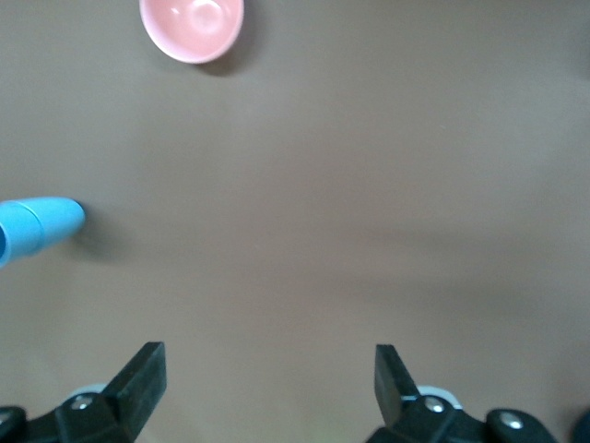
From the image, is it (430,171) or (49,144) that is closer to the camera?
(430,171)

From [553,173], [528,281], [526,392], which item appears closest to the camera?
[553,173]

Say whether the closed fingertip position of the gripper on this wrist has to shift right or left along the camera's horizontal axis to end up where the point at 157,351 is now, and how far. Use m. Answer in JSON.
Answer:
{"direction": "left", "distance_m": 0.045}

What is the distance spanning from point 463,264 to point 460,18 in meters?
0.354

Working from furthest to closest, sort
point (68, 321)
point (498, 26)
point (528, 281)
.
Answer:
point (68, 321), point (528, 281), point (498, 26)

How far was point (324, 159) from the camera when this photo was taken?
541 millimetres

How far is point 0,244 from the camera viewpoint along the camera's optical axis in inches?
17.71

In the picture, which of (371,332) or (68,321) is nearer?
(371,332)

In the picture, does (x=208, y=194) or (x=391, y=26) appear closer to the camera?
(x=391, y=26)

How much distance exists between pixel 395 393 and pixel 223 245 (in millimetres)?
495

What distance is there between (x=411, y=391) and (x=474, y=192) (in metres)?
0.488

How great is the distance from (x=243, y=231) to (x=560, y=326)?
21.02 inches

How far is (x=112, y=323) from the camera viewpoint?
64.1 cm

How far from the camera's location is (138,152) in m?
0.564

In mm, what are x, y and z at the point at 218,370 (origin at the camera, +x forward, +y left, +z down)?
(645, 144, 268)

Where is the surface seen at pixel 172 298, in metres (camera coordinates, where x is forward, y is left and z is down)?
(0.619, 0.216, 0.131)

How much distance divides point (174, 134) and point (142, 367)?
48.4 centimetres

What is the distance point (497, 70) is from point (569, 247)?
289 mm

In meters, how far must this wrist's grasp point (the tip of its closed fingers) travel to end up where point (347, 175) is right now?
0.412

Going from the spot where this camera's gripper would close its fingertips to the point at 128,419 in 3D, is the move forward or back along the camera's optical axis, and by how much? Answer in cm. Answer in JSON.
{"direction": "back", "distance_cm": 4.6}

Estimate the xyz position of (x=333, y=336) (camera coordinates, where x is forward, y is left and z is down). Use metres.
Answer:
(0.608, -0.061, 0.193)

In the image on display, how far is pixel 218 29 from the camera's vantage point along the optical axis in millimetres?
497

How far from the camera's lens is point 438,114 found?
512 mm

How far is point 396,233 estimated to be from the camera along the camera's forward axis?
1.829 ft

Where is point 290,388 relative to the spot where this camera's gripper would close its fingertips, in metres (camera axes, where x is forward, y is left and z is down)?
(0.476, 0.001, 0.237)

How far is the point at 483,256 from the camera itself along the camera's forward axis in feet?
1.818

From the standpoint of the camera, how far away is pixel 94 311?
639 mm
